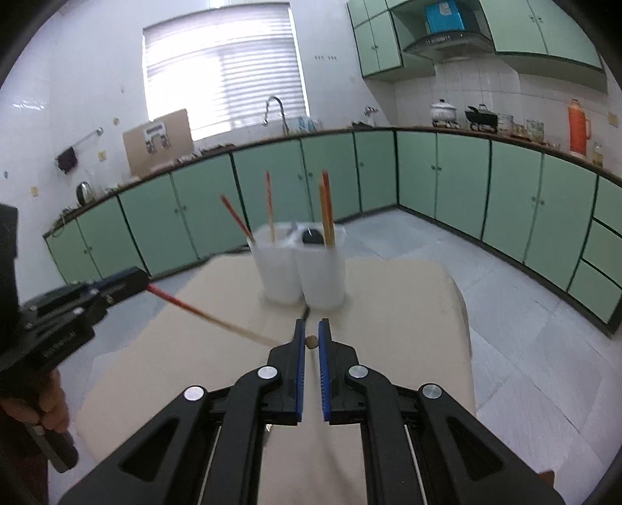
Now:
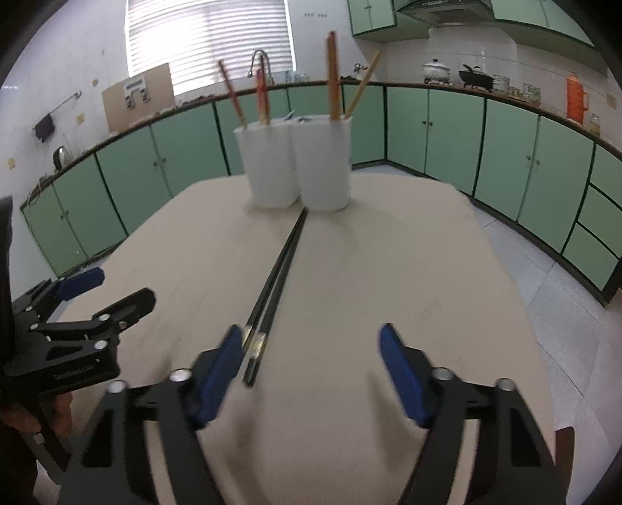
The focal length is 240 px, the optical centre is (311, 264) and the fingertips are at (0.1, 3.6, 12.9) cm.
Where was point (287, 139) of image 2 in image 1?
[292, 258]
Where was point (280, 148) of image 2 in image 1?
[286, 263]
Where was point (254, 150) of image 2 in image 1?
[265, 263]
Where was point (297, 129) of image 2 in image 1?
[299, 253]
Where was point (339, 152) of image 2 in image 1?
[331, 272]
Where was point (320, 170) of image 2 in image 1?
[318, 283]
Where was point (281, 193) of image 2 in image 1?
[288, 293]
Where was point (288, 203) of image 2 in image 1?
[294, 298]
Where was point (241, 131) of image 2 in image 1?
[253, 246]
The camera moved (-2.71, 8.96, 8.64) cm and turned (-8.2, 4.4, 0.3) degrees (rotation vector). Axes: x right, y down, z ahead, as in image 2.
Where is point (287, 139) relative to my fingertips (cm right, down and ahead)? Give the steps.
In image 1: (292, 258)
Lens distortion: too large to triangulate
Estimated depth ≈ 25.6 cm
Right of the camera ≈ -2.8 cm
Down from the camera ≈ -14.9 cm
Offset = (right, down, depth) - fingertips = (-2.8, -14.9, 25.6) - (0.1, 3.6, 12.9) = (-2.9, -18.5, 12.7) cm
Between the fingers? no
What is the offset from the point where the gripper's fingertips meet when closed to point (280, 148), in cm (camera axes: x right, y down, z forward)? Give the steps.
In image 1: (286, 263)
Lens distortion: too large to triangulate
Estimated depth ≈ 26.6 cm
Right of the camera ≈ -3.8 cm
Down from the camera ≈ -14.2 cm
Offset = (right, down, depth) - fingertips = (-3.8, -14.2, 26.6) - (0.1, 3.6, 12.9) = (-3.9, -17.8, 13.7) cm
Between the fingers? no
